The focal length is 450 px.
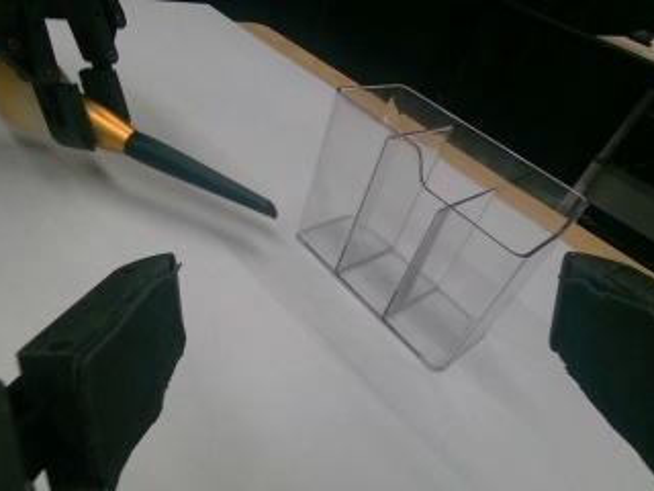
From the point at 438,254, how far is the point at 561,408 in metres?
0.122

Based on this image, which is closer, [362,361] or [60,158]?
[362,361]

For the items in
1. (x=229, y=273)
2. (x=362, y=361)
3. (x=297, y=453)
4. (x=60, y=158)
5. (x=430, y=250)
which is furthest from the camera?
(x=60, y=158)

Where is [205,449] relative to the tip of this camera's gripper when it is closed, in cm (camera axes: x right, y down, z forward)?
(-5.9, 7.7, 7.0)

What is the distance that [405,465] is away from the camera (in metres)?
0.200

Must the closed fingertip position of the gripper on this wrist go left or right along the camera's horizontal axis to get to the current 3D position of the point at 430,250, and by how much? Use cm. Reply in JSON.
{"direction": "right", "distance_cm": 4.1}

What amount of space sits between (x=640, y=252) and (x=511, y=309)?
1.895 m

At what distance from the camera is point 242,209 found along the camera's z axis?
304 mm

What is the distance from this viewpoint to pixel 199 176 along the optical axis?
0.887 feet

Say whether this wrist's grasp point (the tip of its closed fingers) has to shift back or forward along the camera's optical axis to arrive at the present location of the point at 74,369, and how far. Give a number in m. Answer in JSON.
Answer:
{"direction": "back", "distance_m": 0.055}

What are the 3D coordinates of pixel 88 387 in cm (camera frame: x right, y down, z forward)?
(-3.2, 1.9, 5.9)

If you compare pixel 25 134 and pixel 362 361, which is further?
pixel 25 134

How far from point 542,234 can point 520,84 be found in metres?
1.875

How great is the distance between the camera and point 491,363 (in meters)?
0.259

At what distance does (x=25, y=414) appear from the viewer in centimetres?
5.8

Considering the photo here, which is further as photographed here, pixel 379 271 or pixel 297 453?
pixel 379 271

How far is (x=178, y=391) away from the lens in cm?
19.7

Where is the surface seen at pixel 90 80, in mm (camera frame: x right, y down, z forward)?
(-143, -100, 268)

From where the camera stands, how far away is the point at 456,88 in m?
1.535

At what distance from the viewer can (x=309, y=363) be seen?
0.227 meters

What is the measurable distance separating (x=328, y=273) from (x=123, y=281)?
0.673 feet

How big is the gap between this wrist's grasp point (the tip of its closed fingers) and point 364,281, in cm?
14.9

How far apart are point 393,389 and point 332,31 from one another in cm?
148.3

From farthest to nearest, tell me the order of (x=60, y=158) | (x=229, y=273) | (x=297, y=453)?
(x=60, y=158)
(x=229, y=273)
(x=297, y=453)

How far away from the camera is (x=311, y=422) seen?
0.666ft

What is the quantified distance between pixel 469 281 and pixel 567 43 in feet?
3.428

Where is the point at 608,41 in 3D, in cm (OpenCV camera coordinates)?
(63.2, -45.8, 99.2)
